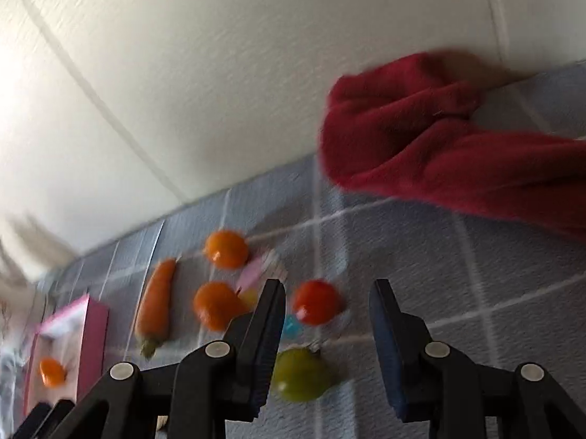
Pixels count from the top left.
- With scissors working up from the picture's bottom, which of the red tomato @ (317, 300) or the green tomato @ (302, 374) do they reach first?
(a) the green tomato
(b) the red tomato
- (a) the green tomato
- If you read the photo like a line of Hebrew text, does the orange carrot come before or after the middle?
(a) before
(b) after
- (b) after
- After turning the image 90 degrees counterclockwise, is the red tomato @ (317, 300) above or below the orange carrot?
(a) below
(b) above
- (b) above
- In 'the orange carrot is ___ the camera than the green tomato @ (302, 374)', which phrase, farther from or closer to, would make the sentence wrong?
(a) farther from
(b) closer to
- (b) closer to
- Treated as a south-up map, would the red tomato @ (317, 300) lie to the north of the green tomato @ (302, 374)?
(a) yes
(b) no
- (b) no
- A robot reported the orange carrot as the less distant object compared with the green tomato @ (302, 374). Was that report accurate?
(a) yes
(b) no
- (b) no
